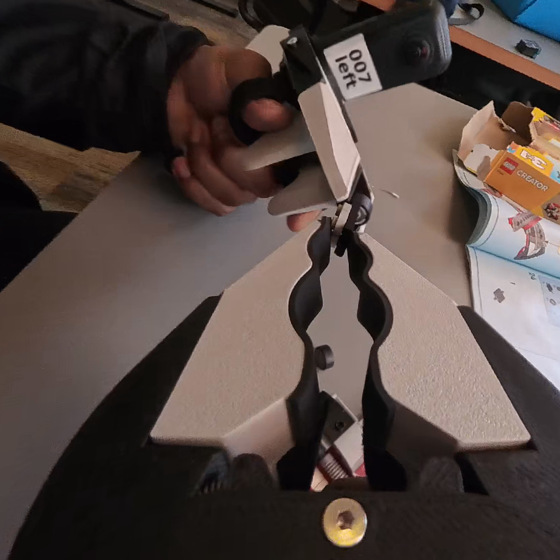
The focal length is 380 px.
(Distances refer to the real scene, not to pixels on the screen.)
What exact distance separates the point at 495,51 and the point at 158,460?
3.678 ft

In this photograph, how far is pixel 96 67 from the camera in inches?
9.46

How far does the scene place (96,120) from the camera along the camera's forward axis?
260mm

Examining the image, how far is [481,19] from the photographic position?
958 mm

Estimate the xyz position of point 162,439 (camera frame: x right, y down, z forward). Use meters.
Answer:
(-0.019, 0.027, 0.070)

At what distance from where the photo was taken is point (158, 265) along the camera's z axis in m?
0.258

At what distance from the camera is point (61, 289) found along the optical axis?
9.35 inches

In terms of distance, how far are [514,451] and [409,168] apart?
0.381 m

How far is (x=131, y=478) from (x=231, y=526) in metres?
0.020

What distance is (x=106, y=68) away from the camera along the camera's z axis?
241 mm

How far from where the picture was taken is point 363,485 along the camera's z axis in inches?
7.27

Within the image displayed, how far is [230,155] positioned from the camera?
0.226m

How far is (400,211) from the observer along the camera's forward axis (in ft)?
1.121

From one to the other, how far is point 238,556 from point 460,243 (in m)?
0.341

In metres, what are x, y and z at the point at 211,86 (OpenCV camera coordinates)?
(-0.036, -0.115, 0.226)

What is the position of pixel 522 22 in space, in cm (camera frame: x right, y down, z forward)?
(76.8, -81.7, 102.7)
